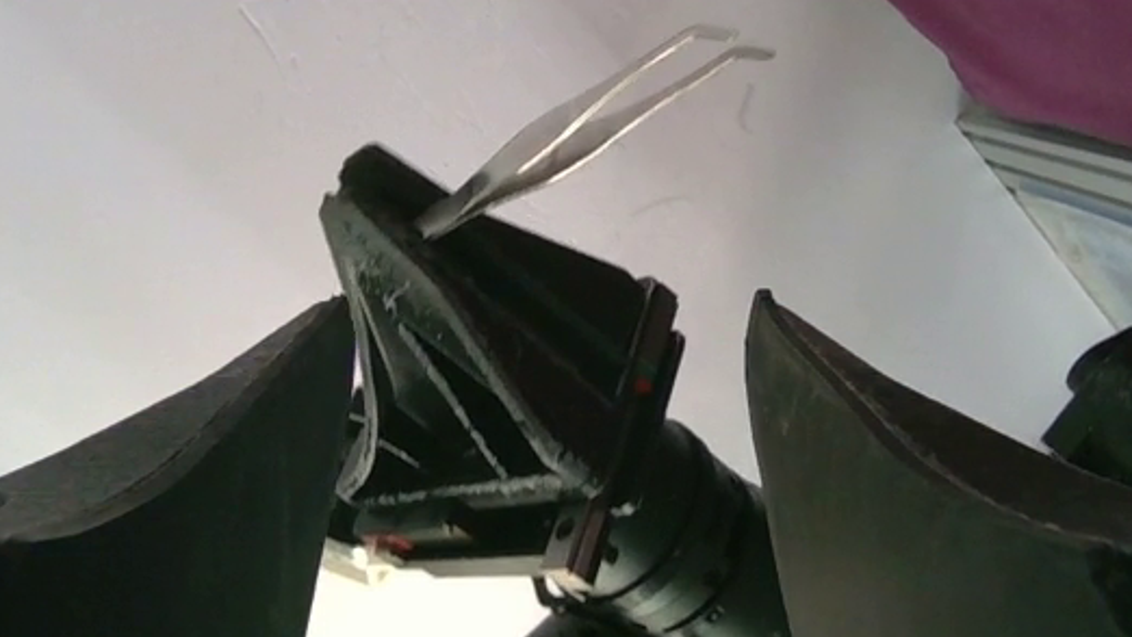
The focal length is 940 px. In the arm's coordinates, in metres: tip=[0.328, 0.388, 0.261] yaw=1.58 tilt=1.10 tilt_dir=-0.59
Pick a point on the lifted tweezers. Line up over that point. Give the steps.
Lifted tweezers: at (597, 131)
Spot straight below the gripper: above the picture
Gap right in the picture ~ -0.015 m
Gap up in the picture ~ -0.019 m
Picture right, in the arm's axes = (cos(yaw), sin(yaw)) = (cos(1.58), sin(1.58)) = (-0.009, 1.000)
Picture up, in the arm's axes = (-sin(yaw), cos(yaw)) = (-1.000, -0.009)
Move = gap right * picture right + gap up * picture up = -0.015 * (-0.009, 1.000) + (-0.019) * (-1.000, -0.009) = (0.019, -0.015) m
Goal = tip + move = (0.328, 0.388) + (0.019, -0.015) = (0.347, 0.373) m
Distance to move = sqrt(0.019**2 + (-0.015)**2) = 0.024 m
Lined up before the move (within 0.02 m)? 0.024 >= 0.02, so no
